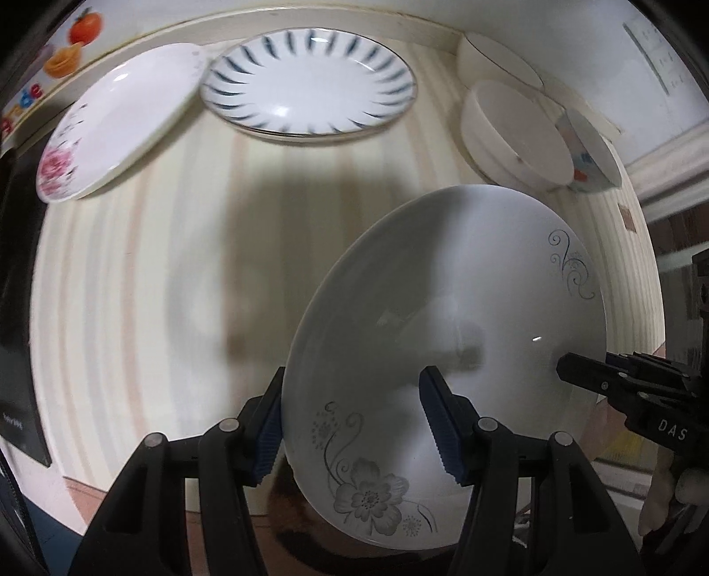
### Can you see a large white plate?
Yes

### Do you have the blue-striped plate in sight?
Yes

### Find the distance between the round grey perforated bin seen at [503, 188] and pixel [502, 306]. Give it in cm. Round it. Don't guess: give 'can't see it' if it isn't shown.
can't see it

### Quick one: depth of pixel [418, 75] in cm? Round it.
Around 23 centimeters

